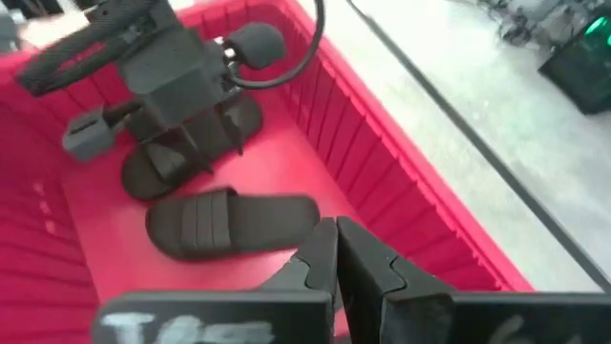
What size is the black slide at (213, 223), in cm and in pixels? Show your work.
True span ≈ 25.1 cm
Edge pixels: (148, 232), (318, 210)
Span in the image = sqrt((318 - 148)^2 + (232 - 210)^2) = 171 px
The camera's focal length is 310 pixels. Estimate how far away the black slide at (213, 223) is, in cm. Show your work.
Depth = focal length * true span / span in the image = 310 * 25.1 / 171 = 45.5 cm
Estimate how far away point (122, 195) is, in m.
0.489
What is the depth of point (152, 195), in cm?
47.3
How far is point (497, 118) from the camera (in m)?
1.876
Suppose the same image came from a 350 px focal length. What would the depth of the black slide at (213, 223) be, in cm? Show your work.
Depth = focal length * true span / span in the image = 350 * 25.1 / 171 = 51.4 cm
